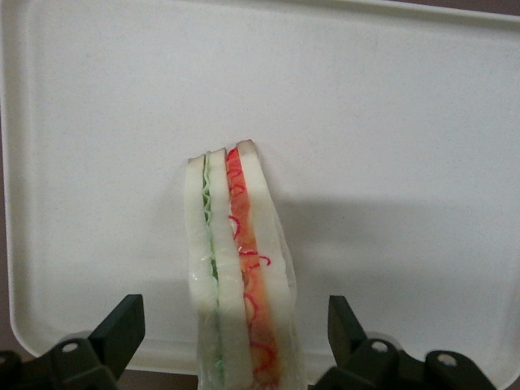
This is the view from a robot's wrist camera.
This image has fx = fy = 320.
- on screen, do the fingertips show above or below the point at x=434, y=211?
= below
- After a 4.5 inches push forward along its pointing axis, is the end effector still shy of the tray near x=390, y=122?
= no
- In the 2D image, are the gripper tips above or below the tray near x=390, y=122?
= below
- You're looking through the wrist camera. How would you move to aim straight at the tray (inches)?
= right: 3.9, up: 3.7
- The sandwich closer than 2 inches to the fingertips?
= yes
